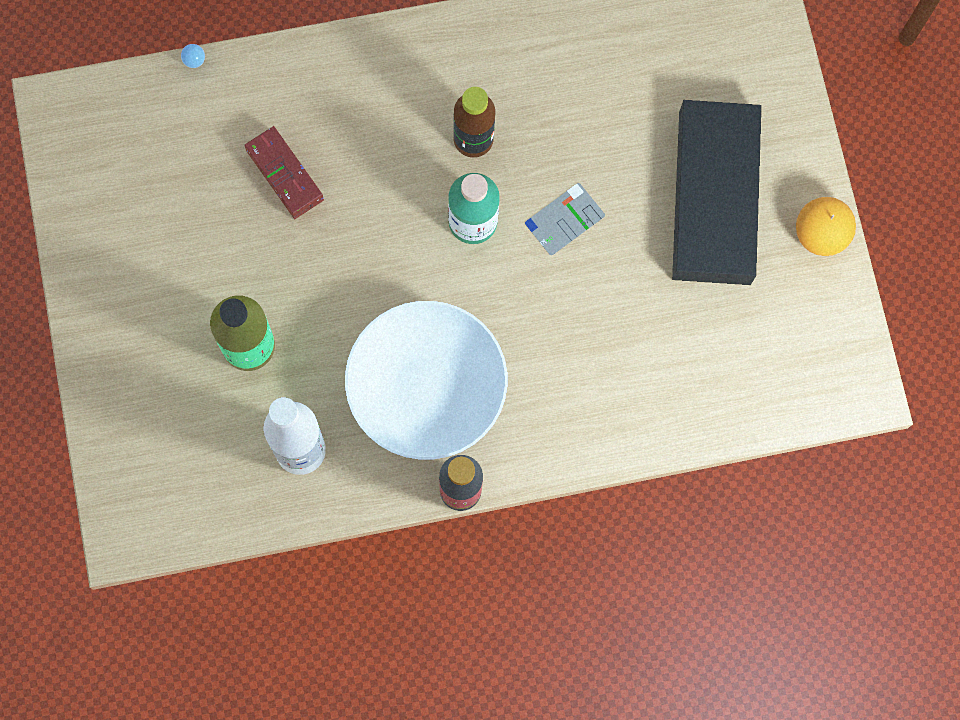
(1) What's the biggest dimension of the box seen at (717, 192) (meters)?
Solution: 0.2 metres end to end.
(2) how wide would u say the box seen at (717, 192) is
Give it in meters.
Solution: Approximately 0.1 metres.
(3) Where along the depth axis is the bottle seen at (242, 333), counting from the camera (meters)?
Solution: The bottle seen at (242, 333) sits about 2.0 metres away.
